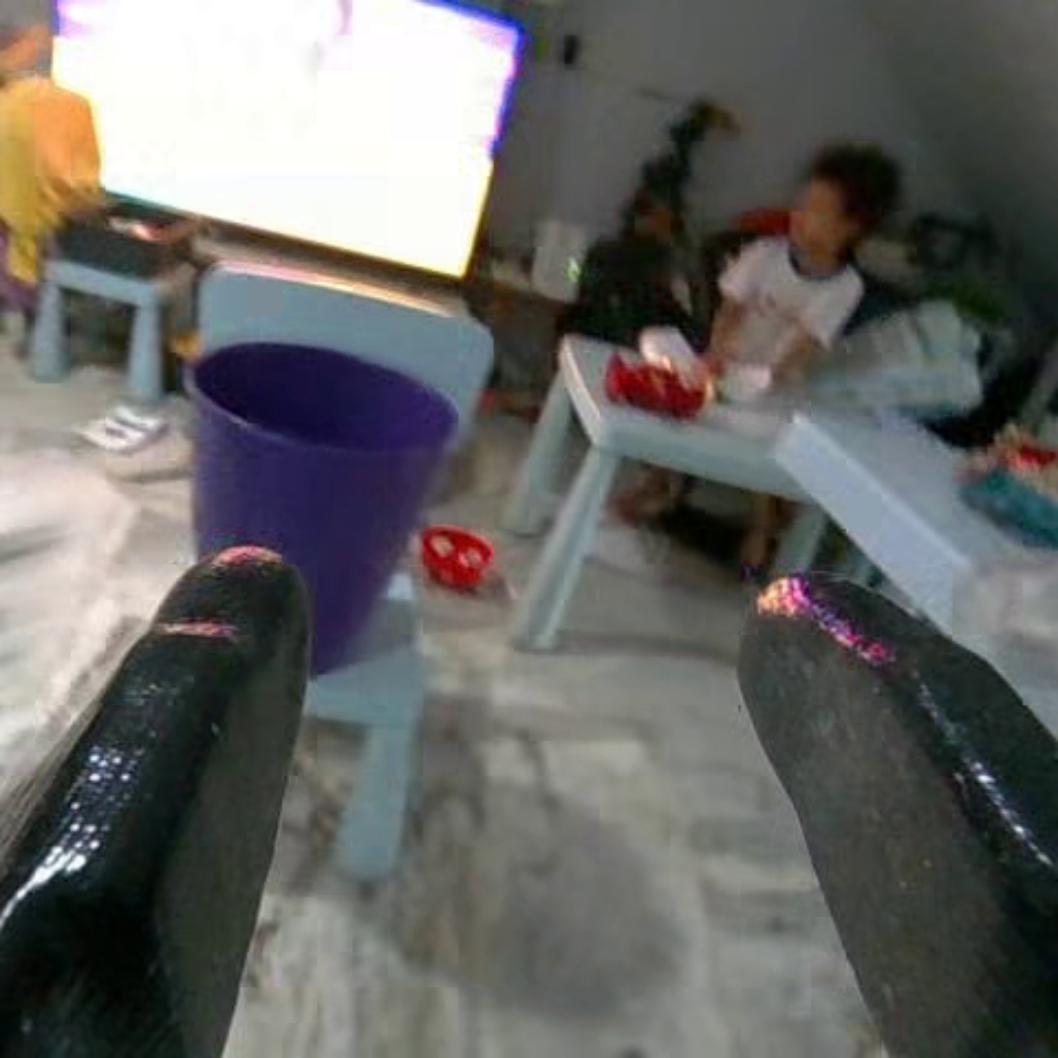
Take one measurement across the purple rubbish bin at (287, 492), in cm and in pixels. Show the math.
Actual span ≈ 22.3 cm
Edge pixels: (197, 454), (406, 543)
Span in pixels = √((406 − 197)² + (543 − 454)²) = 227 px
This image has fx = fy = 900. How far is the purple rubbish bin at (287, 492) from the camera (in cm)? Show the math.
Depth = focal length × actual span / span in pixels = 900 × 22.3 / 227 = 88.4 cm
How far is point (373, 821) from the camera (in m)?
1.073
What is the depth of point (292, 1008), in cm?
94.6
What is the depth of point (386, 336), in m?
1.110
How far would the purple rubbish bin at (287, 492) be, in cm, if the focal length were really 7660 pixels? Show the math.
Depth = focal length × actual span / span in pixels = 7660 × 22.3 / 227 = 752.5 cm
